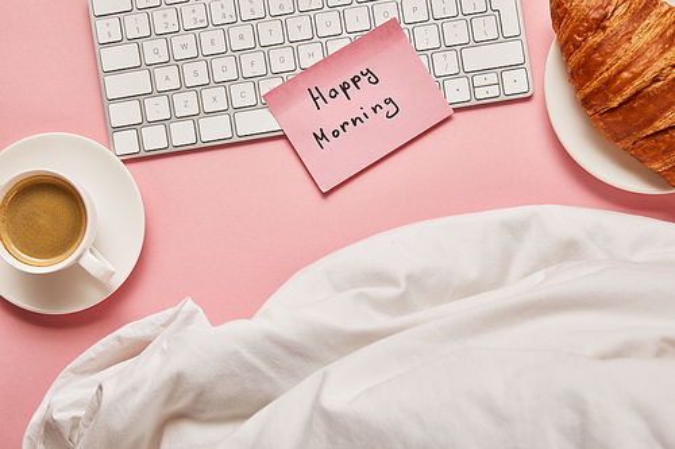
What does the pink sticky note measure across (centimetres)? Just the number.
10.2
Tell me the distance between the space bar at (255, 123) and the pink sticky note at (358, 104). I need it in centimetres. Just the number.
7.0
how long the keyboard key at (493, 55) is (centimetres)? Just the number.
4.0
